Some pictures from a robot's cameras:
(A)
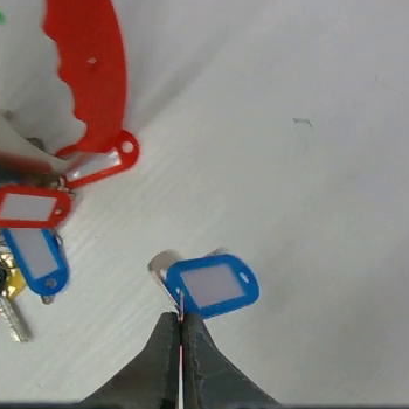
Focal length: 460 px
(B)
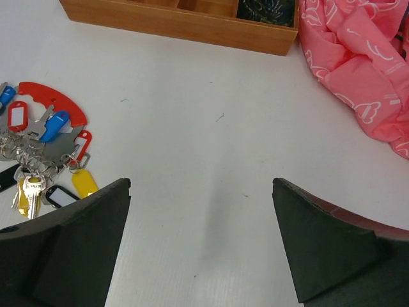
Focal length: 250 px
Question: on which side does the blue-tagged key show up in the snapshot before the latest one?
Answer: Left

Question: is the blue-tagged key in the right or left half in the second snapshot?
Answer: Left

